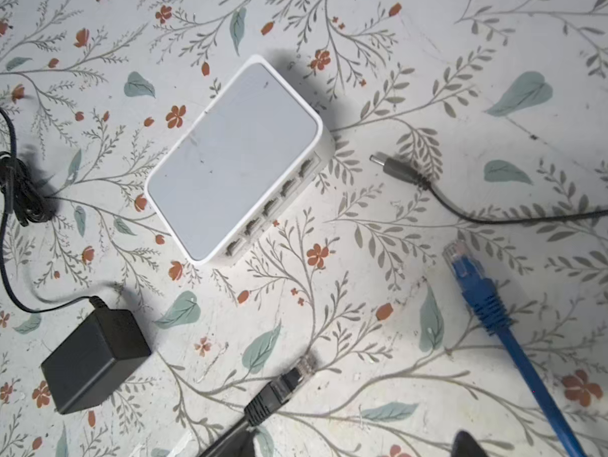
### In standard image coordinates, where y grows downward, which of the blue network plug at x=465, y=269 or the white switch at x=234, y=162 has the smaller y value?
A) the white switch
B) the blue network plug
A

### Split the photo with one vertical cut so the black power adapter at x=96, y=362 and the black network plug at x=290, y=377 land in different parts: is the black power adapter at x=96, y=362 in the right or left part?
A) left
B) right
A

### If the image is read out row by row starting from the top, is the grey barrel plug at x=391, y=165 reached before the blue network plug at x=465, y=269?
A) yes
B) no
A

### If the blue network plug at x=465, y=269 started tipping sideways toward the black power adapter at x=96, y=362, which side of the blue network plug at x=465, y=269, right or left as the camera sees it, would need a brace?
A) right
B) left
B

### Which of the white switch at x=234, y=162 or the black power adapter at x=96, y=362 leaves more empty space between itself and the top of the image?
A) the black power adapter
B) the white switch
A

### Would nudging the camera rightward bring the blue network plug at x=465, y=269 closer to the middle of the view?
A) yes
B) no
A

